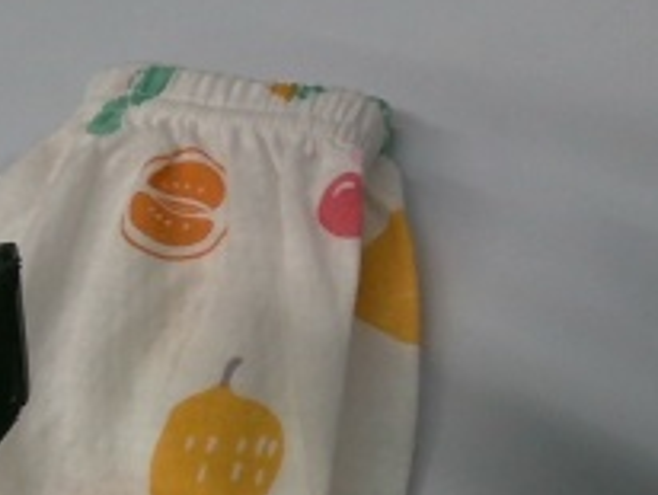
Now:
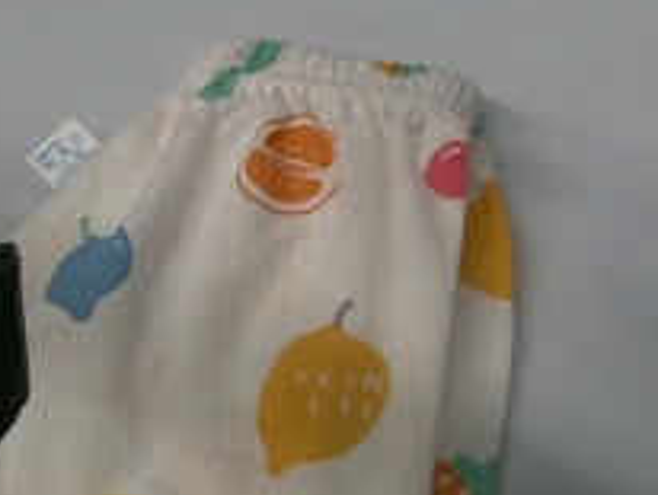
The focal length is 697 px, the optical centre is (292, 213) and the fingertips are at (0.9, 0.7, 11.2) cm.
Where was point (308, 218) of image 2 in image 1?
[199, 263]
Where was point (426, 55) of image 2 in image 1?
[334, 68]
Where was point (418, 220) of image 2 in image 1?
[309, 264]
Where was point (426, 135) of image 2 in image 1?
[319, 167]
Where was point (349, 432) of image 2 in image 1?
out of view
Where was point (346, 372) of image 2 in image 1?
[235, 436]
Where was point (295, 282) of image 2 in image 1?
[187, 334]
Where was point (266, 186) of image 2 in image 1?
[151, 231]
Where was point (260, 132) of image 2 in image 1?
[144, 171]
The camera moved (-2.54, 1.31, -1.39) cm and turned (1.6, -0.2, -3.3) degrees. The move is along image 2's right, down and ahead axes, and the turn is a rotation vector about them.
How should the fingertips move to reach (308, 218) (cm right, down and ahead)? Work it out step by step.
Same point in image 1: (199, 263)
Lens distortion: small
Without the rotation = (199, 263) rotated by (-1.6, 0.2, 3.3) degrees = (198, 277)
Shift in x = 198 - 308 = -110 px
Pixels from centre = 198 - 292 = -94 px
Depth = (focal length · move right - pixels from centre · move ahead) / shift = (697 · (-2.54) - (-94) · (-1.39)) / (-110) = (-1770.38 - 130.66) / (-110) = -1901.04 / (-110) = 17.3 cm
Right of the camera = (x - centre x) · depth / focal length = (308 - 292) · 17.3 / 697 = 0.4 cm
Down from the camera = (y - centre y) · depth / focal length = (218 - 213) · 17.3 / 697 = 0.1 cm
From the fingertips = (right, down, depth) - fingertips = (0.4, 0.1, 17.3) - (0.9, 0.7, 11.2) = (-0.5, -0.6, 6.1) cm
Between the fingers? no
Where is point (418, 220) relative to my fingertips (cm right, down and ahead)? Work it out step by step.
Same point in image 1: (309, 264)
Lens distortion: small
Without the rotation = (309, 264) rotated by (-1.6, 0.2, 3.3) degrees = (308, 285)
Shift in x = 308 - 418 = -110 px
Pixels from centre = 308 - 292 = 16 px
Depth = (focal length · move right - pixels from centre · move ahead) / shift = (697 · (-2.54) - 16 · (-1.39)) / (-110) = (-1770.38 - (-22.24)) / (-110) = -1748.14 / (-110) = 15.9 cm
Right of the camera = (x - centre x) · depth / focal length = (418 - 292) · 15.9 / 697 = 2.9 cm
Down from the camera = (y - centre y) · depth / focal length = (220 - 213) · 15.9 / 697 = 0.2 cm
From the fingertips = (right, down, depth) - fingertips = (2.9, 0.2, 15.9) - (0.9, 0.7, 11.2) = (2.0, -0.5, 4.7) cm
Between the fingers? no
